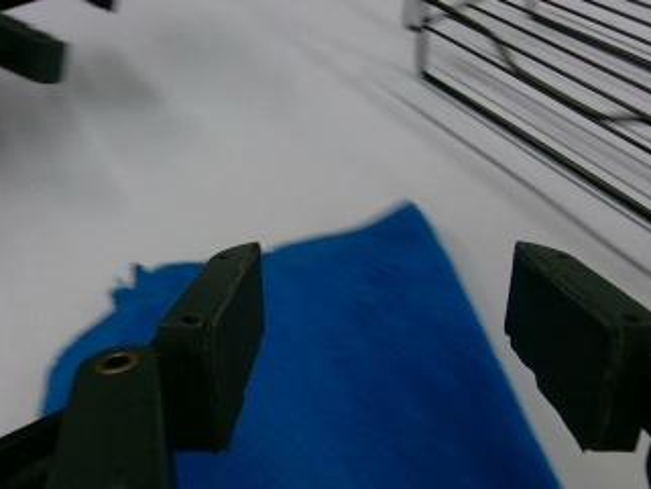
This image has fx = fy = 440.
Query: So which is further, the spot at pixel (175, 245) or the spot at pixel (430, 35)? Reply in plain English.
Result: The spot at pixel (430, 35) is deeper.
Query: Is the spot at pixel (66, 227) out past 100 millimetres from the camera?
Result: yes
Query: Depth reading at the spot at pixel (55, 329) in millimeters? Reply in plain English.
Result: I'd say 198 millimetres.
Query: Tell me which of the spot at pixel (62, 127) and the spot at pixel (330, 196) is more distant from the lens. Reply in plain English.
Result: My answer is the spot at pixel (62, 127).
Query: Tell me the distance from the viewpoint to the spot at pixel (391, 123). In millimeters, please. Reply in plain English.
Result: 256 millimetres.
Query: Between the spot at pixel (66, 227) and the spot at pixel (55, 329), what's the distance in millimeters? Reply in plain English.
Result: I'd say 60 millimetres.
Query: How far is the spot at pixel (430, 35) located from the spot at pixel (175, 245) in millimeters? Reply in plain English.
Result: It's about 225 millimetres.
